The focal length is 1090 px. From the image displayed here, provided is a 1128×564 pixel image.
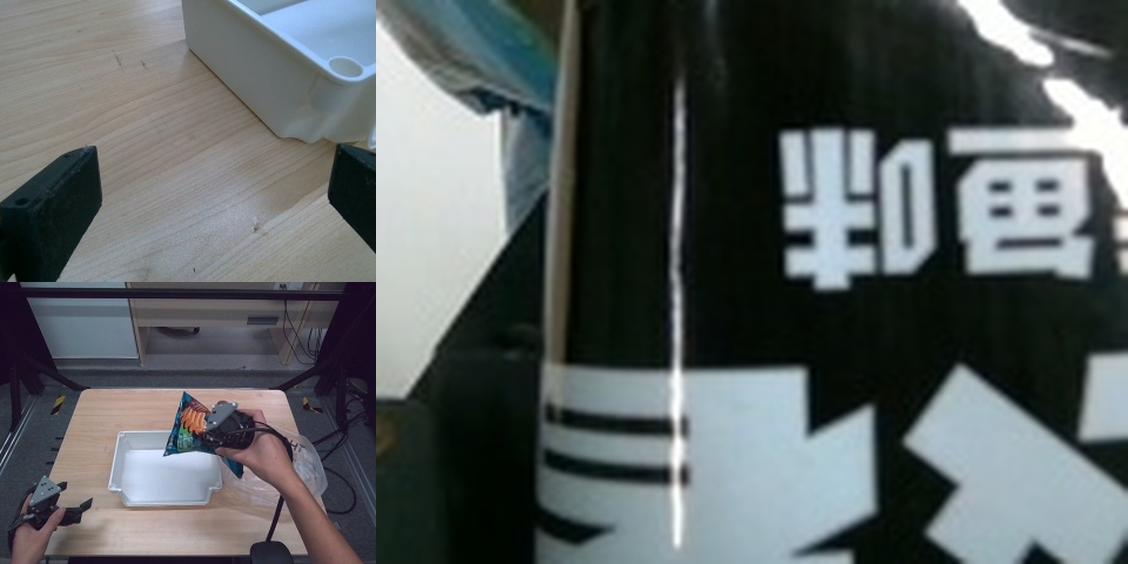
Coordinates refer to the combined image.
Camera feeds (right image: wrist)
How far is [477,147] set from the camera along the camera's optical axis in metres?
0.30

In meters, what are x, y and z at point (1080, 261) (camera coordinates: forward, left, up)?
(0.059, -0.018, 0.001)

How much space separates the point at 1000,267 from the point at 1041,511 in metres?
0.01

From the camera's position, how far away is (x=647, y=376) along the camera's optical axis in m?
0.06

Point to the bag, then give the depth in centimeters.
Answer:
(1021, 192), 5.9 centimeters

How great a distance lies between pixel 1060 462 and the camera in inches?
2.34

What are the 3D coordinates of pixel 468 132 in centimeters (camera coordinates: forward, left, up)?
(30.4, 7.8, 4.2)

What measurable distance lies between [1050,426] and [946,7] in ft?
0.08

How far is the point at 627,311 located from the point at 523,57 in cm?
4.7

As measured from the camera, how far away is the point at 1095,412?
0.194ft

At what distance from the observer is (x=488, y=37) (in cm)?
10.1

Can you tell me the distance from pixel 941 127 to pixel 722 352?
0.02m

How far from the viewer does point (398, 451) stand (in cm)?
7.8

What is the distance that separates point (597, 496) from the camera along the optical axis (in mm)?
62

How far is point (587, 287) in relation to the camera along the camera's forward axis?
6.2 cm
